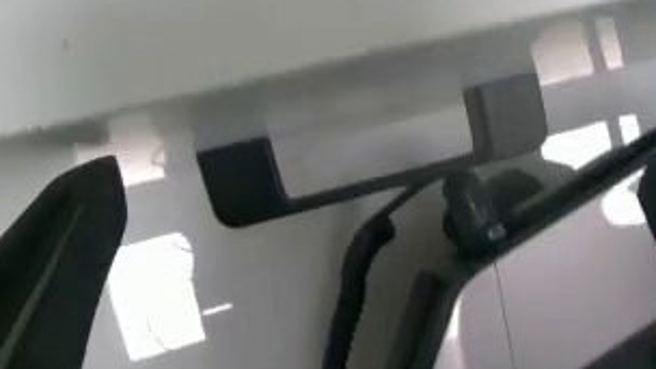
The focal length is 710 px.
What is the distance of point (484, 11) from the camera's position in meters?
0.098

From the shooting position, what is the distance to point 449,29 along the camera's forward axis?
9.8 centimetres

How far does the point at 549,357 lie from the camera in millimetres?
422

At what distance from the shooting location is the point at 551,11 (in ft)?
0.330

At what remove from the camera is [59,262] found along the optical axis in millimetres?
99

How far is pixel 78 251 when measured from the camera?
0.108 m
